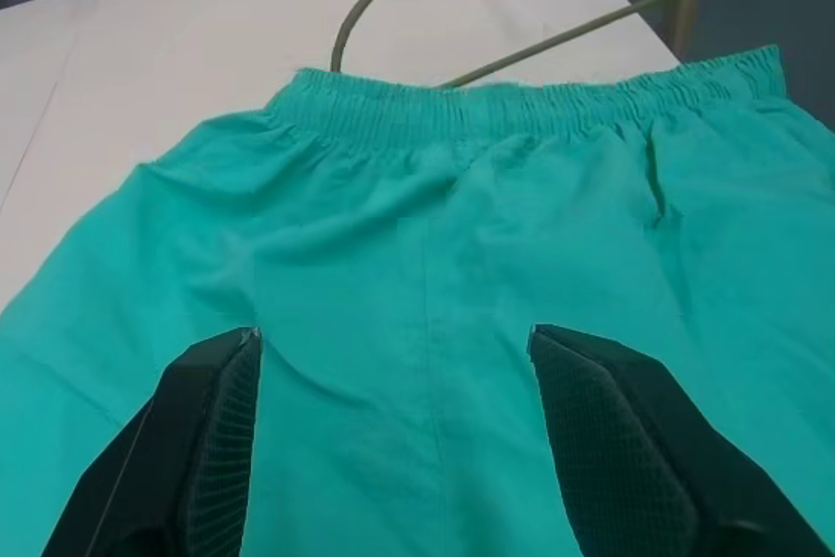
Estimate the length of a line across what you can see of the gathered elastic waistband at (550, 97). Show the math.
Physical span: about 22.5 cm
Endpoints: (270, 111), (783, 87)
Span in pixels = sqrt((783 - 270)^2 + (111 - 87)^2) = 514 px
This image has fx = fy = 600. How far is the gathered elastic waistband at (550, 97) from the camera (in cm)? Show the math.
Depth = focal length * physical span / span in pixels = 600 * 22.5 / 514 = 26.3 cm
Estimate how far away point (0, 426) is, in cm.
21.8
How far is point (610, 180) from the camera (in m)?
0.221
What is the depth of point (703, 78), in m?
0.261
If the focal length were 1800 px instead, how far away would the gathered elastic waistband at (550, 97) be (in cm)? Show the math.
Depth = focal length * physical span / span in pixels = 1800 * 22.5 / 514 = 78.8 cm
